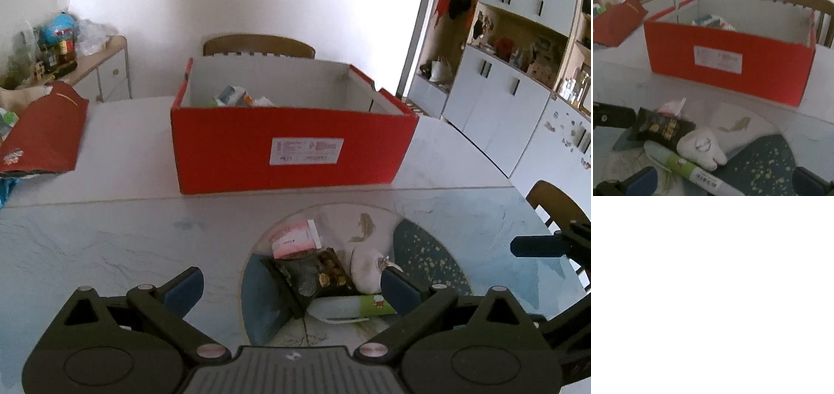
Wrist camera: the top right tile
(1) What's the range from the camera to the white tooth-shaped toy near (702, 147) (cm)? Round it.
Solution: 24
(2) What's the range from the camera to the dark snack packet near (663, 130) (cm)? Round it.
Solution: 25
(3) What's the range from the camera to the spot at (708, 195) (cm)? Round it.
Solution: 22
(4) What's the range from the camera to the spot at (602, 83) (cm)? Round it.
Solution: 39
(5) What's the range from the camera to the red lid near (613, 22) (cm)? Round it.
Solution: 56
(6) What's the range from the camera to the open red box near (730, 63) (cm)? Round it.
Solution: 32
